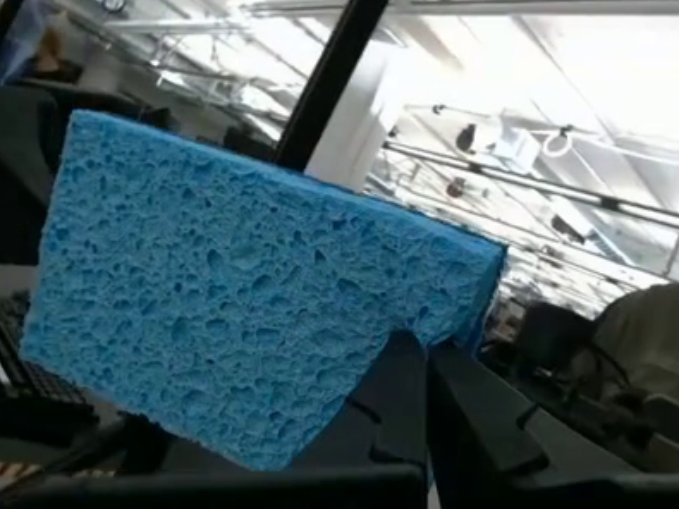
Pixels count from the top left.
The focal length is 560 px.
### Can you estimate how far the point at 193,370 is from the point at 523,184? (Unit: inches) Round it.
It comes to 192 inches.

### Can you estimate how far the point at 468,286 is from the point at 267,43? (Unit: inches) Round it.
It comes to 206 inches.

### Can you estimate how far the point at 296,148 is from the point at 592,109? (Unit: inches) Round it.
It comes to 154 inches.

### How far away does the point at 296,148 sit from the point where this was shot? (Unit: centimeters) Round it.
65 centimeters from the camera.

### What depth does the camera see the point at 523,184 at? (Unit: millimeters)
4695 millimeters, roughly.

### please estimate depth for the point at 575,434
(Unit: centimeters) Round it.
I'd say 7 centimeters.

